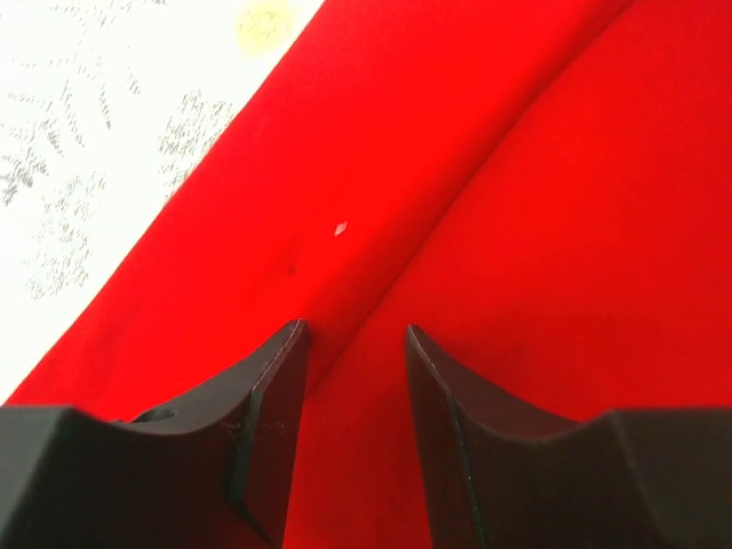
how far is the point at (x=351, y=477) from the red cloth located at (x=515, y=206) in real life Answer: Roughly 10.3 centimetres.
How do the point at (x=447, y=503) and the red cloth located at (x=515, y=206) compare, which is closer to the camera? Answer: That's the point at (x=447, y=503).
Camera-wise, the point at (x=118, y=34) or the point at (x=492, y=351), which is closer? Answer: I'd say the point at (x=492, y=351).
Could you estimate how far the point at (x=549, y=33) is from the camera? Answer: About 14.1 centimetres from the camera.
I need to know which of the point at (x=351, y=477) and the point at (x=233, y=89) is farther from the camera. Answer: I'd go with the point at (x=233, y=89).
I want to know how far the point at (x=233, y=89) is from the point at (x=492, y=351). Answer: It's about 14.8 centimetres.
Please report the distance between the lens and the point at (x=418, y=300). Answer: About 14.7 centimetres.
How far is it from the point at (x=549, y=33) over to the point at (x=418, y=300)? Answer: It's about 9.5 centimetres.
